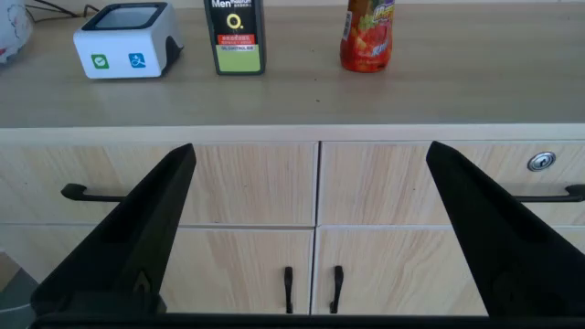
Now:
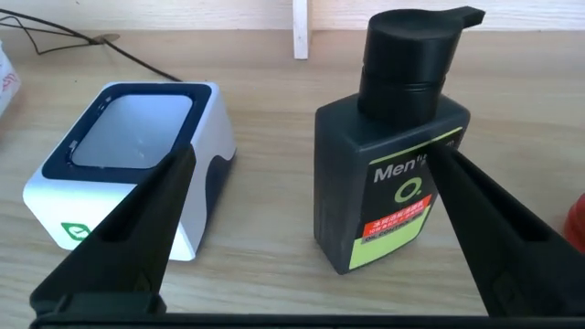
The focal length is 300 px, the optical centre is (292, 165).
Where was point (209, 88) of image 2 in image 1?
[166, 2]
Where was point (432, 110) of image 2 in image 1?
out of view
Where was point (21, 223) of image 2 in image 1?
[60, 76]
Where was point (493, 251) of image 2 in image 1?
on the gripper
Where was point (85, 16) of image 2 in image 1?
out of view
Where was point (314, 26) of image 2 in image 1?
out of view
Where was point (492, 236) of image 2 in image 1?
on the gripper
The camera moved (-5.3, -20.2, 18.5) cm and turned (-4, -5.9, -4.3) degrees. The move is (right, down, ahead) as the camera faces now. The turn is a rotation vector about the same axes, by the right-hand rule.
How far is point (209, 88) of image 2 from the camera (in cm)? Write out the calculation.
Match in image 1: (166, 2)
Lens distortion: small
Corrected for the turn = (166, 2) rotated by (4, 5.9, 4.3) degrees = (210, -28)
Shift in y = -28 − 88 = -116 px
Pixels from centre = -28 − 165 = -193 px
Depth = (focal length × move down − pixels from centre × move ahead) ÷ shift = (300 × (-20.2) − (-193) × 18.5) ÷ (-116) = (-6060 − (-3570.5)) ÷ (-116) = -2489.5 ÷ (-116) = 21.5 cm
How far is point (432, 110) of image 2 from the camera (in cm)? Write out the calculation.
Match in image 1: out of view, so can't triangulate
Depth ≈ 11.8 cm
